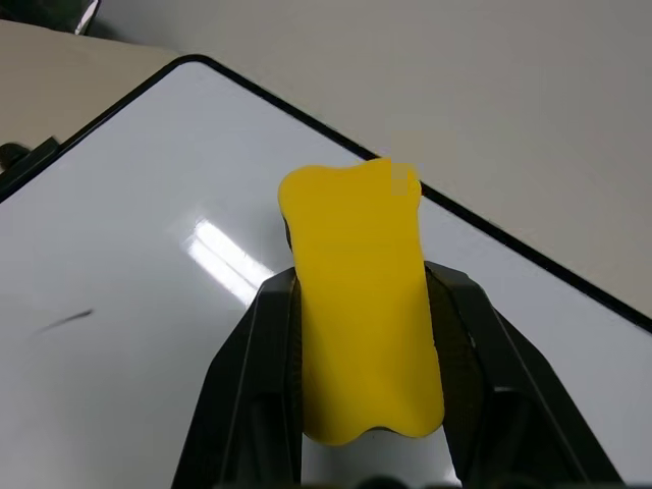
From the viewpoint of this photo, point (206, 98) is 159 millimetres away.
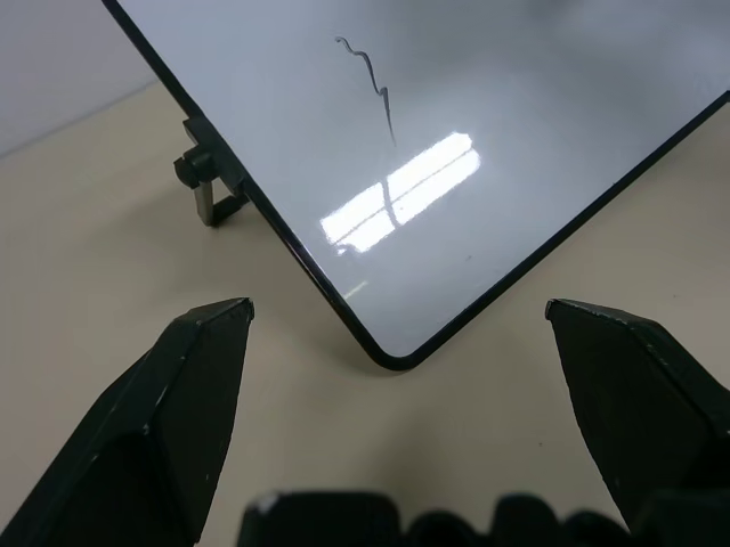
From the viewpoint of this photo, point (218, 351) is 81 millimetres away.
